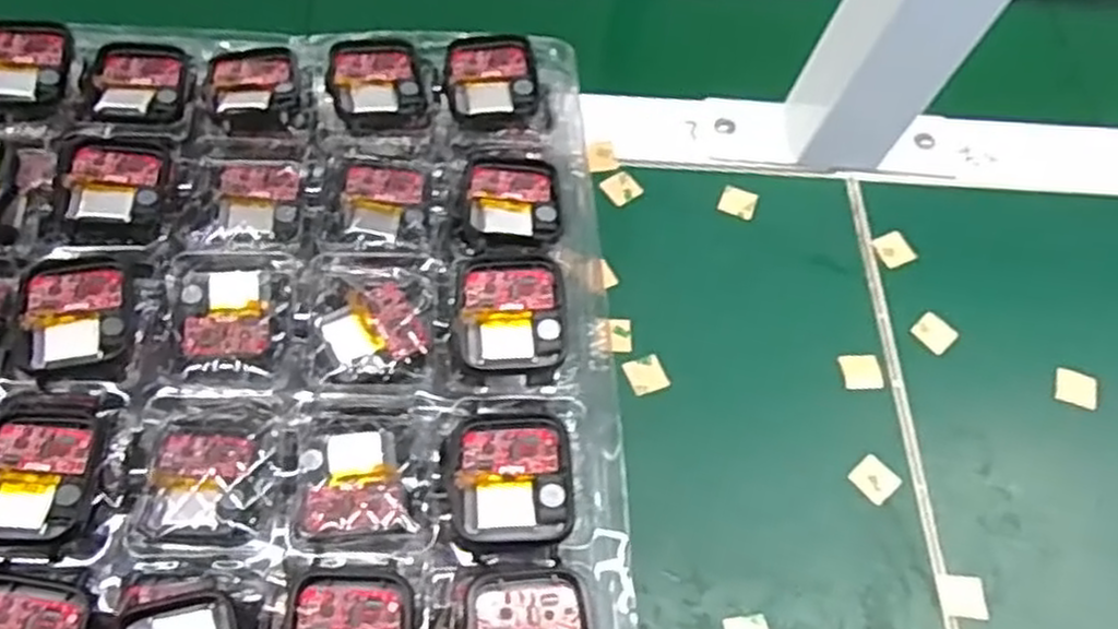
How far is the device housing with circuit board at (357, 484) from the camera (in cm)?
26.3
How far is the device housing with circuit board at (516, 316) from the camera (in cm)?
28.3
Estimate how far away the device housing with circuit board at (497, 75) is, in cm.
32.9
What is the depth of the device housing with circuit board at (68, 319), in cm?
27.2
